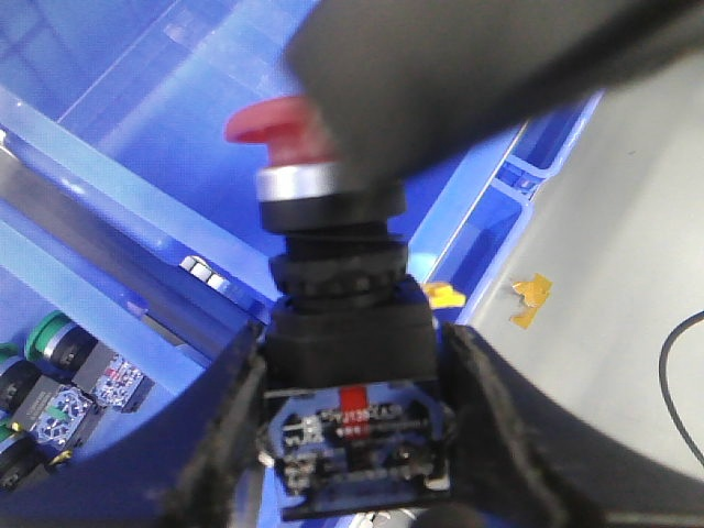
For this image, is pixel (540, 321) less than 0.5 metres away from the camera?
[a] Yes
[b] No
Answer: b
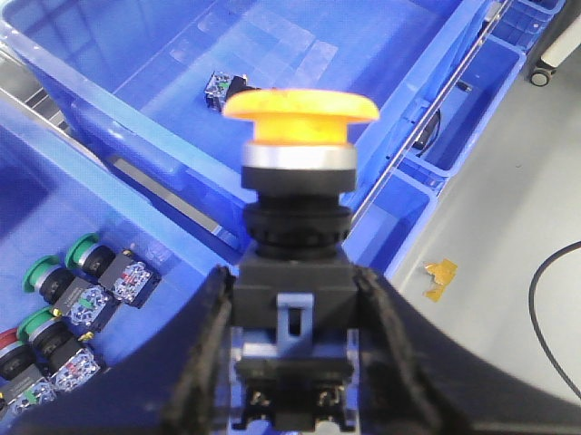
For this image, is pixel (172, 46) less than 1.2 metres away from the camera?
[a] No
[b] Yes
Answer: b
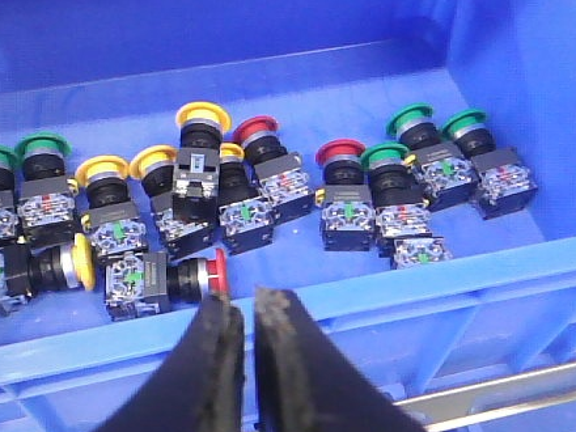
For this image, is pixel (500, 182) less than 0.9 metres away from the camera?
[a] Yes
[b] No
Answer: a
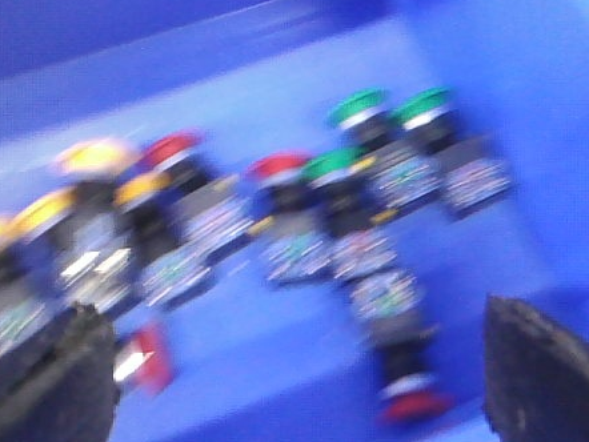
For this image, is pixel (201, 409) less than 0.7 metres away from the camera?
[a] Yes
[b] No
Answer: a
